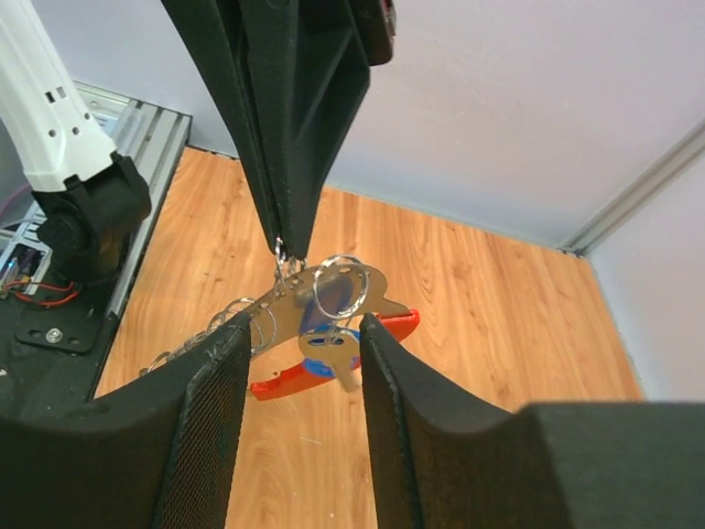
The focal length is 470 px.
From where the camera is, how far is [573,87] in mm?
676

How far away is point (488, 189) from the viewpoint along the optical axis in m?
0.817

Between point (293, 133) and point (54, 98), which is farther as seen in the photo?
point (54, 98)

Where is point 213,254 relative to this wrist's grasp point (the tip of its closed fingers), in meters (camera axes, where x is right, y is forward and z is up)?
(-0.155, 0.422, 0.031)

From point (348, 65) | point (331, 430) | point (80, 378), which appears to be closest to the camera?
point (348, 65)

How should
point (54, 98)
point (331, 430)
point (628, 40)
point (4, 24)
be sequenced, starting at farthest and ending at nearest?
point (628, 40) > point (331, 430) > point (54, 98) > point (4, 24)

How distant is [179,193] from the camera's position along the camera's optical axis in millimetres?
608

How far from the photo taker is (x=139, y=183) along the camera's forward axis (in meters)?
0.424

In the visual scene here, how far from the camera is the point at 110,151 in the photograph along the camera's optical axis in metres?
0.397

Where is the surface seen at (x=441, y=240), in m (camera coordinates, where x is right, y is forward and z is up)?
(0.137, 0.747, 0.037)

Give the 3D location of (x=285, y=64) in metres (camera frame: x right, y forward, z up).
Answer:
(-0.019, 0.132, 0.056)

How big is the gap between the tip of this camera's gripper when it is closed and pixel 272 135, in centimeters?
5.9

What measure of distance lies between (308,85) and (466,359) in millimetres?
526

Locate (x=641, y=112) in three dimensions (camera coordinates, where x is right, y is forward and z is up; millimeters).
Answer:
(419, 709, 220)

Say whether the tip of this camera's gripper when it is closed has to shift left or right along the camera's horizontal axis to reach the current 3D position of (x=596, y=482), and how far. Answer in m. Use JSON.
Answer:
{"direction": "right", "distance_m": 0.031}

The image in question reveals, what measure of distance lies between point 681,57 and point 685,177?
19.2 cm

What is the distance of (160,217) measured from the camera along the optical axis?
0.574m

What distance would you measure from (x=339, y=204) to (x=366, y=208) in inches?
1.74

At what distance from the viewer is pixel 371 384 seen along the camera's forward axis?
0.112 metres

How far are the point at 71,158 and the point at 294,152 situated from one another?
30.6cm

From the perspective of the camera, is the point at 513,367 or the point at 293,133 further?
the point at 513,367

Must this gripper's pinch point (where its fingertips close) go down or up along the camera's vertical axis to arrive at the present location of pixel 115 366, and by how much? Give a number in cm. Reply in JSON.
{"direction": "down", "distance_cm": 8.1}

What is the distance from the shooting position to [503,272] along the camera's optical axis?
29.77 inches

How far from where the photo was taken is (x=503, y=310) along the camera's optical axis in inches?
27.71

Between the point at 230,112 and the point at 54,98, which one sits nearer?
the point at 230,112

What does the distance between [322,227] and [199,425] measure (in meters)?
0.589

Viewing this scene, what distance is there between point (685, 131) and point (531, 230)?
0.269 metres
